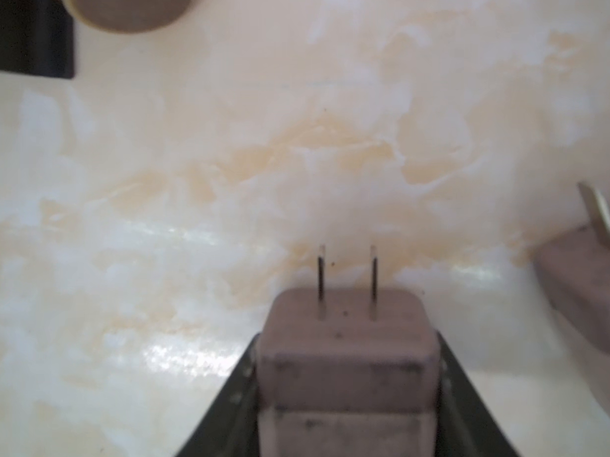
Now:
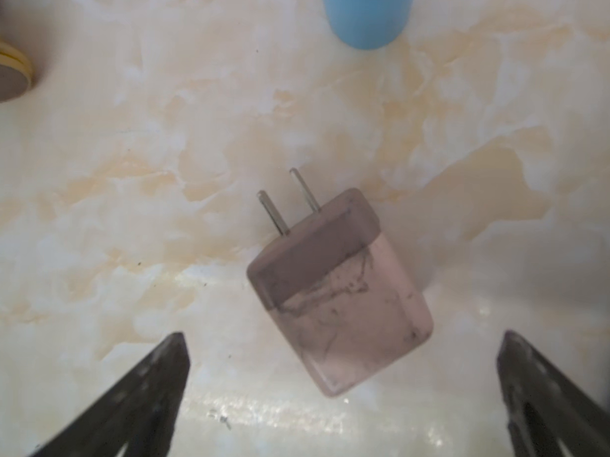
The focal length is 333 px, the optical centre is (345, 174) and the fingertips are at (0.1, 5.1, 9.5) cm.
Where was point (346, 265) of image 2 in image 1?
out of view
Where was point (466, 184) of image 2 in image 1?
out of view
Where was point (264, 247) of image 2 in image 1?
[517, 250]
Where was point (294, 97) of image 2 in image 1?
[577, 43]
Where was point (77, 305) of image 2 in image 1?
[244, 313]
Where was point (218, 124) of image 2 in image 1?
[460, 77]
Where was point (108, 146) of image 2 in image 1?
[294, 103]
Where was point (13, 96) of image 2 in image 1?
[162, 23]
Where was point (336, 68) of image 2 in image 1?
out of view
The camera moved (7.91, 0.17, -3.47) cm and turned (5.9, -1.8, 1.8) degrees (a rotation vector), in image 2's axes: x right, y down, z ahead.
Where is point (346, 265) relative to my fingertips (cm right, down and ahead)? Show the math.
Match in image 1: out of view, so can't triangulate
Depth ~ 9.1 cm
Right of the camera ~ 0.0 cm
Down from the camera ~ 2.3 cm
From the fingertips = (right, down, depth) - fingertips = (0.0, 2.3, 9.1) - (0.1, 5.1, 9.5) = (-0.1, -2.8, -0.4) cm
Would closing now pinch that exact spot? no
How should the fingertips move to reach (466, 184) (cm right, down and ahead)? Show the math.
Match in image 1: out of view, so can't triangulate
Depth ~ 11.5 cm
Right of the camera = (x - centre x) * depth / focal length = (466 - 345) * 11.5 / 333 = 4.2 cm
Down from the camera = (y - centre y) * depth / focal length = (184 - 174) * 11.5 / 333 = 0.3 cm
From the fingertips = (right, down, depth) - fingertips = (4.2, 0.3, 11.5) - (0.1, 5.1, 9.5) = (4.1, -4.8, 2.0) cm
Would closing now pinch that exact spot? no
